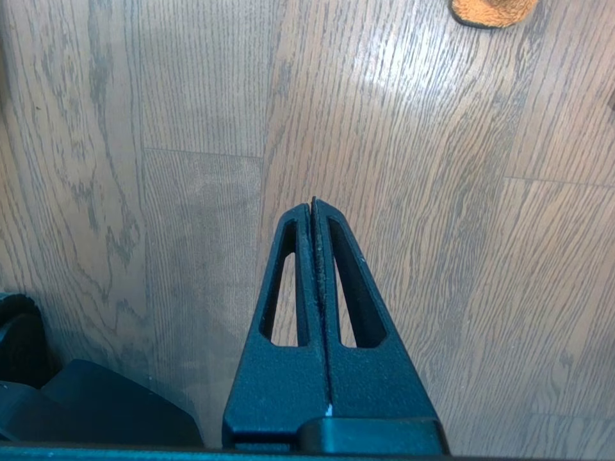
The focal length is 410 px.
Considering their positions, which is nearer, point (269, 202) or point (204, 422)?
point (269, 202)

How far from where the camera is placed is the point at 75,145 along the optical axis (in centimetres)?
41.0

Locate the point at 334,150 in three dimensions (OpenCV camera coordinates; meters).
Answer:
(0.026, -0.083, 0.426)

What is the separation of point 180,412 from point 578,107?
1.902 ft

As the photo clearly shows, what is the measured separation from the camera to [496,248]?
475 mm

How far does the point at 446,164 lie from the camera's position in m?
0.438

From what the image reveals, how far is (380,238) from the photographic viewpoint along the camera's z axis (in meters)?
0.464

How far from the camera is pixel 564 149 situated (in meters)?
0.437

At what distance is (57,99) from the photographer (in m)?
0.393

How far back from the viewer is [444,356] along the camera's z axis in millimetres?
528

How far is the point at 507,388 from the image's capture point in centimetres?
55.0

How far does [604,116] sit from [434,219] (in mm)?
189

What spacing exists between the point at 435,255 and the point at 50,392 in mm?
453

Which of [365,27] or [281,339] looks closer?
[365,27]

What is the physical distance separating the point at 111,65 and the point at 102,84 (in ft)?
0.067

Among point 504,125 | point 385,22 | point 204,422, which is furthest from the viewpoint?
point 204,422

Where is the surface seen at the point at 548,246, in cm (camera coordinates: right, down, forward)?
(26.7, 1.7, 47.6)

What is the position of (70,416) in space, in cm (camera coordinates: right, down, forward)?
(-24.3, 19.1, 40.1)

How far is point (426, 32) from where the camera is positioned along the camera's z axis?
1.281ft

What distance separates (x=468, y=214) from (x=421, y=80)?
0.152 metres

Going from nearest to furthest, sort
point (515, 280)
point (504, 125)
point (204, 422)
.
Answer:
1. point (504, 125)
2. point (515, 280)
3. point (204, 422)

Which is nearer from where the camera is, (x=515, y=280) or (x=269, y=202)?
(x=269, y=202)

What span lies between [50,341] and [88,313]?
0.072 m
